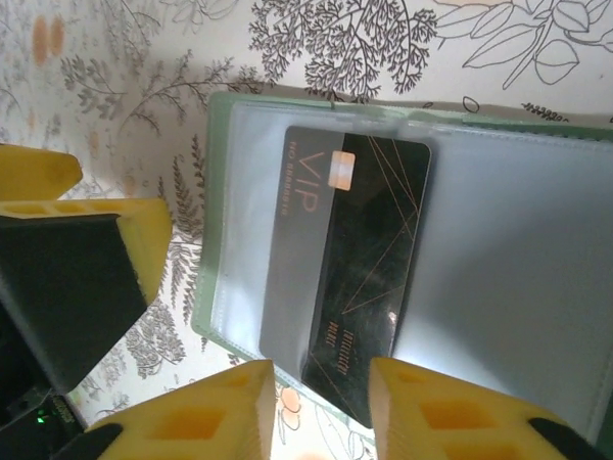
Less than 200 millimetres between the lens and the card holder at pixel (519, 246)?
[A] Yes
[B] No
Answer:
[A] Yes
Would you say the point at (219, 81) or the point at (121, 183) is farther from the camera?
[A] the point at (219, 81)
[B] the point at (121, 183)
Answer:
[B] the point at (121, 183)
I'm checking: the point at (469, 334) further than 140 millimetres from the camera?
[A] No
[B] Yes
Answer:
[A] No
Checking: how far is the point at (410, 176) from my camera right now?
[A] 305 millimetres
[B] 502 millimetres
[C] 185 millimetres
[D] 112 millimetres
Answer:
[D] 112 millimetres
